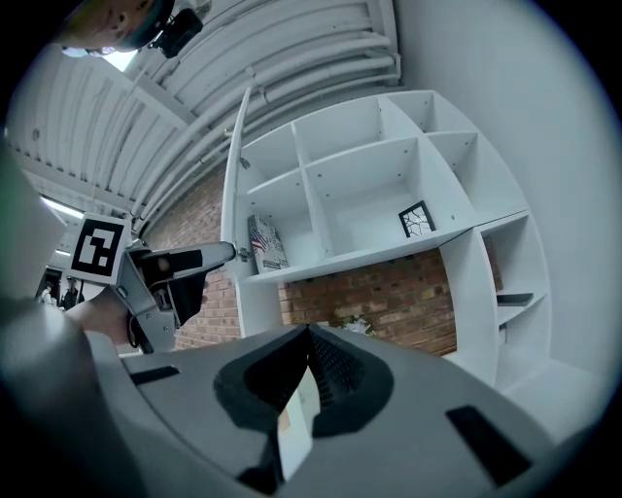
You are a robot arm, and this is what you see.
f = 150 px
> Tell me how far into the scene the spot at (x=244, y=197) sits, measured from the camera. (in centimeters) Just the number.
50.6
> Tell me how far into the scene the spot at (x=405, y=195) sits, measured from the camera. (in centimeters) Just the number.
53.8
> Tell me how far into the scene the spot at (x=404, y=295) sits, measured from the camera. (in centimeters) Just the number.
52.0
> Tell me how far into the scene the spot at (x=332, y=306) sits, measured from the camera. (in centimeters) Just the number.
60.3
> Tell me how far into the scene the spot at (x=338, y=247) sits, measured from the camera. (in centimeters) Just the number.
58.6
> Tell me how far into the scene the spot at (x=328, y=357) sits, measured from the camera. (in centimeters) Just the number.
7.9
